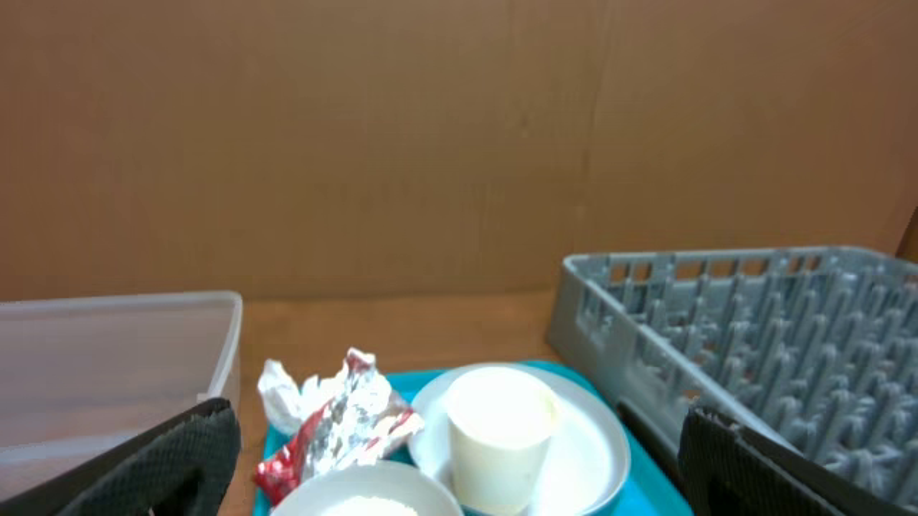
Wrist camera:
### Would the teal tray @ [651, 485] appear on the left or right if this photo were shown unmirrored?
right

### If you had to point to where the teal tray @ [651, 485] is, would you point right or left of centre?
right

